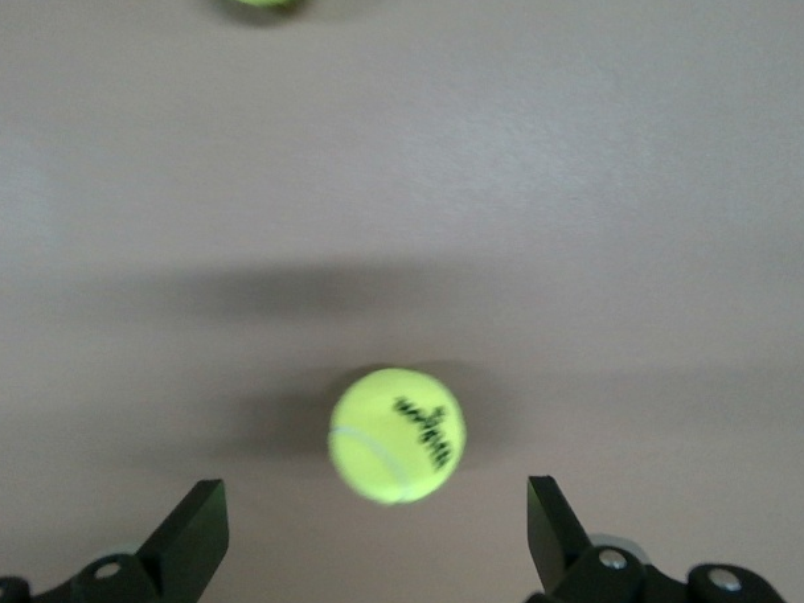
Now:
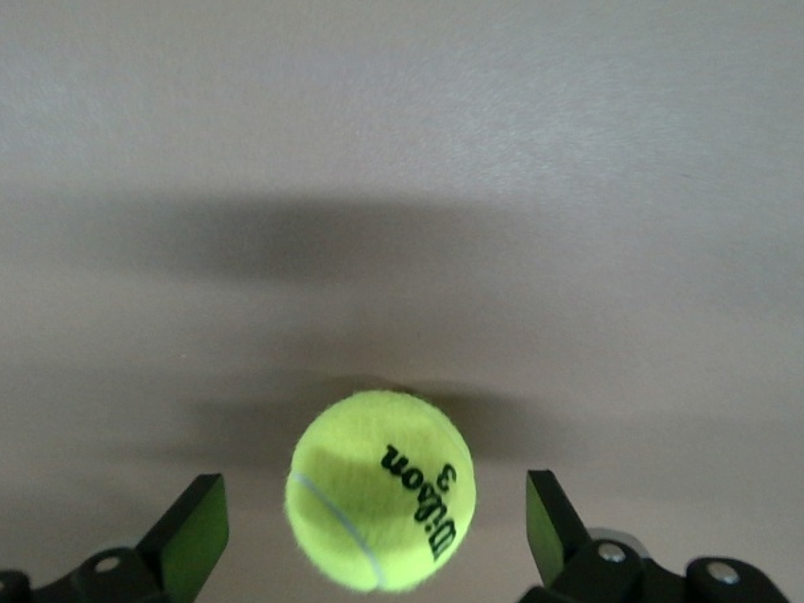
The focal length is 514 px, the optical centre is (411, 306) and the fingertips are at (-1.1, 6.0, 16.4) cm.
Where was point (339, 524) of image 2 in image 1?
[371, 453]
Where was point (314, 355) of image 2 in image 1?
[331, 357]
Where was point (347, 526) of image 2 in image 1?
[376, 453]
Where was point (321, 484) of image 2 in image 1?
[355, 430]
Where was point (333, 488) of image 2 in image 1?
[364, 430]
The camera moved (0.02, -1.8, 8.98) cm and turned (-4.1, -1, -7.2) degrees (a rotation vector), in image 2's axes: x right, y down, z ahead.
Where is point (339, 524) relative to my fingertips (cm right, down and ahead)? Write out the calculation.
In image 1: (371, 453)
Lens distortion: small
With the camera's turn undone = (371, 453) rotated by (4.1, 1, 7.2) degrees = (365, 408)
Parallax in y = 408 - 524 = -116 px
Pixels from centre = 408 - 306 = 102 px
Depth = (focal length * move down - pixels from centre * move ahead) / parallax = (514 * (-1.8) - 102 * 8.98) / (-116) = (-925.2 - 915.96) / (-116) = -1841.16 / (-116) = 15.9 cm
Right of the camera = (x - centre x) * depth / focal length = (339 - 411) * 15.9 / 514 = -2.2 cm
Down from the camera = (y - centre y) * depth / focal length = (524 - 306) * 15.9 / 514 = 6.7 cm
Offset = (right, down, depth) - fingertips = (-2.2, 6.7, 15.9) - (-1.1, 6.0, 16.4) = (-1.1, 0.7, -0.5) cm
Between the fingers? yes
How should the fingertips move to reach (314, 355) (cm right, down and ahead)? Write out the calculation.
In image 1: (331, 357)
Lens distortion: small
With the camera's turn undone = (331, 357) rotated by (4.1, 1, 7.2) degrees = (337, 310)
Parallax in y = 310 - 355 = -45 px
Pixels from centre = 310 - 306 = 4 px
Depth = (focal length * move down - pixels from centre * move ahead) / parallax = (514 * (-1.8) - 4 * 8.98) / (-45) = (-925.2 - 35.92) / (-45) = -961.12 / (-45) = 21.4 cm
Right of the camera = (x - centre x) * depth / focal length = (314 - 411) * 21.4 / 514 = -4.0 cm
Down from the camera = (y - centre y) * depth / focal length = (355 - 306) * 21.4 / 514 = 2.0 cm
Offset = (right, down, depth) - fingertips = (-4.0, 2.0, 21.4) - (-1.1, 6.0, 16.4) = (-2.9, -4.0, 5.0) cm
Between the fingers? no
